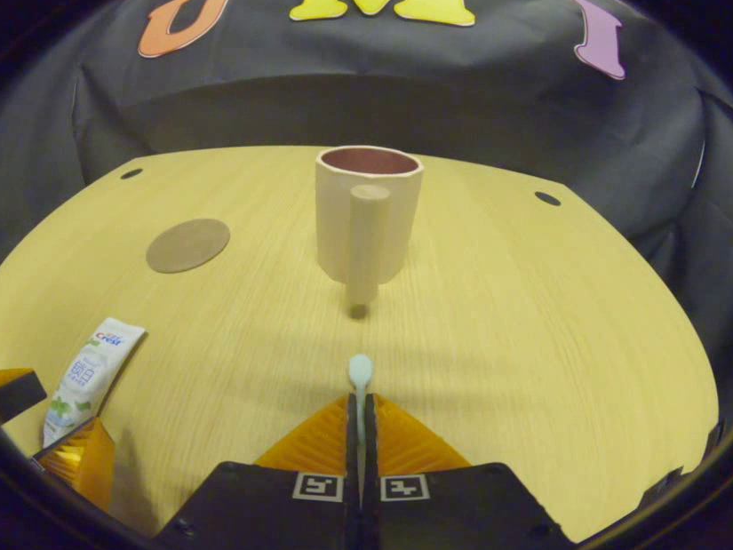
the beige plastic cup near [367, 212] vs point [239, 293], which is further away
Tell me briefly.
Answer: point [239, 293]
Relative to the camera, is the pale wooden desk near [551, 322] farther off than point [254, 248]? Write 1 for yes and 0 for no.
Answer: 0
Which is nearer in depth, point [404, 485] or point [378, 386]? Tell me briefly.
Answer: That's point [404, 485].
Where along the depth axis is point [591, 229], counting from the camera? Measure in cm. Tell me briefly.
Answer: It's 38.0cm away.
